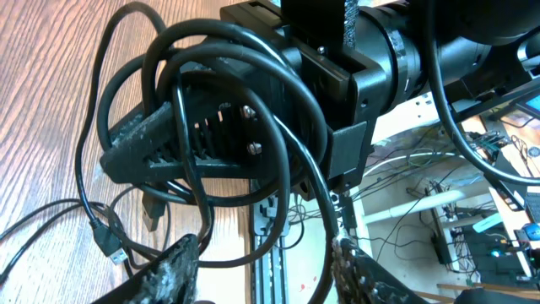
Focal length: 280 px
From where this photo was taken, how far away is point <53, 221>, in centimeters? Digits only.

35.1

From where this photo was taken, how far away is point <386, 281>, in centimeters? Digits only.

6.4

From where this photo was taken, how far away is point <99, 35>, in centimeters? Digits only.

48.3

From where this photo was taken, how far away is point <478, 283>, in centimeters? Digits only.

225.1

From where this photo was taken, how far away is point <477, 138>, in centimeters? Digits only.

116.8

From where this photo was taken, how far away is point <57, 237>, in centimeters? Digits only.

34.7

